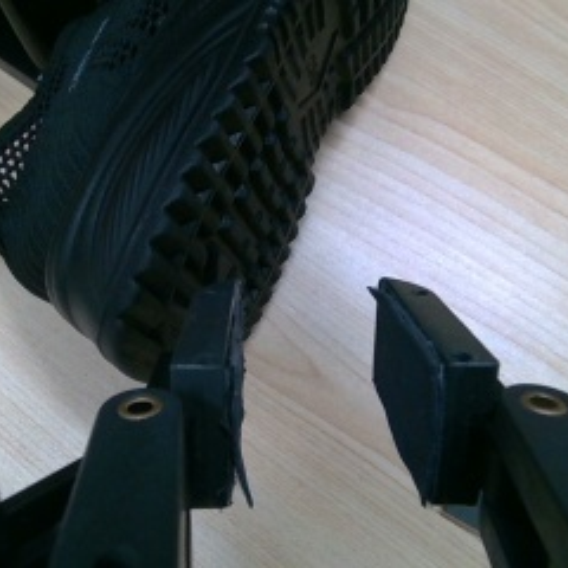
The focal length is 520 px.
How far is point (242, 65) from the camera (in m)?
0.138
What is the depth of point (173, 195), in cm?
12.7
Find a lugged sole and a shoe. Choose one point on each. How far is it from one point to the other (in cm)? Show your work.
Lugged sole: pixel (221, 230), depth ≈ 15.2 cm
Shoe: pixel (133, 190), depth ≈ 13.2 cm
Difference in the image plane ≈ 2.2 cm
Depth difference = 15.2 - 13.2 = 2.0 cm
Total distance = √(difference in the image plane² + depth difference²) = √(2.2² + 2.0²) = 3.0 cm
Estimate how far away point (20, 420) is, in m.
0.191
